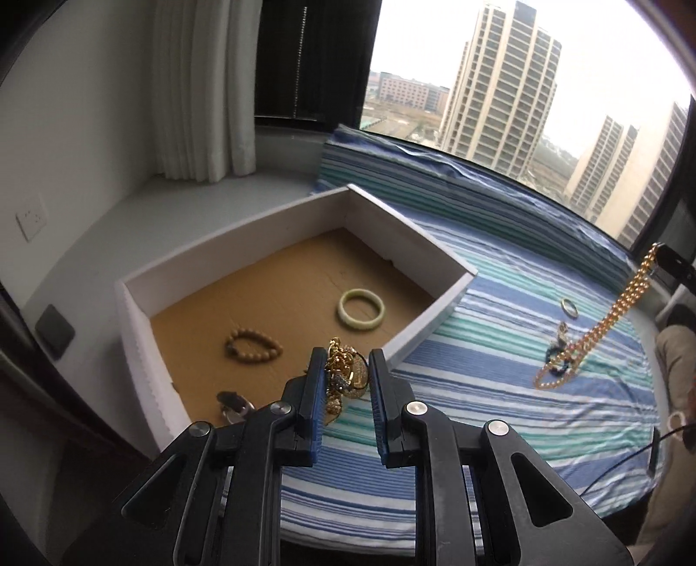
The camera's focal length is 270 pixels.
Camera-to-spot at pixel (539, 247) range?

around 66.0 cm

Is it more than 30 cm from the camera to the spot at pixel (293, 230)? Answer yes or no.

yes

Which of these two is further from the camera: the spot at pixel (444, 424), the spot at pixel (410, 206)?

the spot at pixel (410, 206)

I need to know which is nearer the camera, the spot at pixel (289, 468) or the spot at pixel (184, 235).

the spot at pixel (289, 468)

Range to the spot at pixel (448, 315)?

around 43.5 cm

